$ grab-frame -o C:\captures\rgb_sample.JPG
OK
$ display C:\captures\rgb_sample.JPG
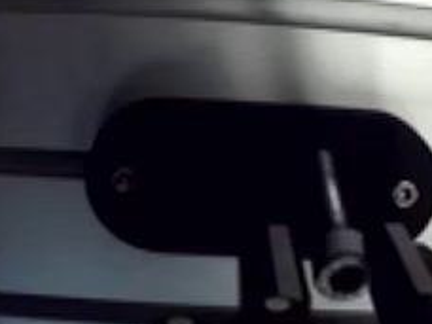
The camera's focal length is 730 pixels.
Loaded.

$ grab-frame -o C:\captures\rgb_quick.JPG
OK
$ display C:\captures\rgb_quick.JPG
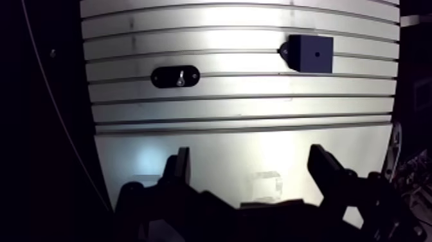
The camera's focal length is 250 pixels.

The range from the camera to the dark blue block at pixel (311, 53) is four hundred thirty-six millimetres.
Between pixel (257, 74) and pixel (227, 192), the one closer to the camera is pixel (257, 74).
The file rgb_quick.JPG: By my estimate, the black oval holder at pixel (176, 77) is five hundred five millimetres from the camera.
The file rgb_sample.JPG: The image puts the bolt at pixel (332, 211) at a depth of one hundred eighty-four millimetres.
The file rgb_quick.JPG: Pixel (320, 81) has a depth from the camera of five hundred twenty-five millimetres.
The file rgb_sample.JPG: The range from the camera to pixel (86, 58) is two hundred five millimetres.
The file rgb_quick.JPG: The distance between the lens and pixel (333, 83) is five hundred twenty-seven millimetres.
